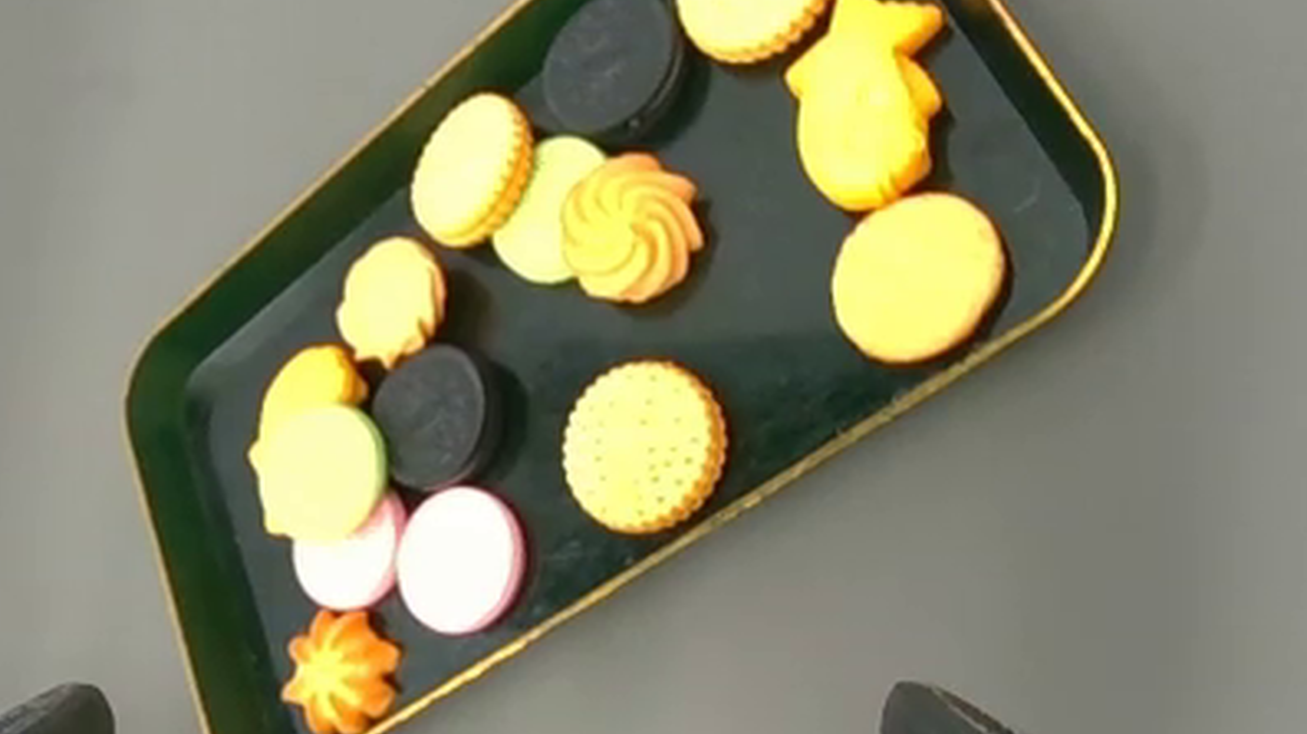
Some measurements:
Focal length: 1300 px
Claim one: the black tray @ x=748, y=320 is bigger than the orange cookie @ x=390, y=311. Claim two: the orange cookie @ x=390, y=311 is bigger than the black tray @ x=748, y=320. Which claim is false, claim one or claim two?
claim two

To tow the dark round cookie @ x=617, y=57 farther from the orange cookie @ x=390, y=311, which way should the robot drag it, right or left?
right

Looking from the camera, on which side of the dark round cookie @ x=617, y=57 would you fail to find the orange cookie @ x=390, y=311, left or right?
right

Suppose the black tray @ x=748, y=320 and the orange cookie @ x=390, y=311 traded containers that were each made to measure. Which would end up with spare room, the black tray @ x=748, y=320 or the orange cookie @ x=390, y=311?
the orange cookie

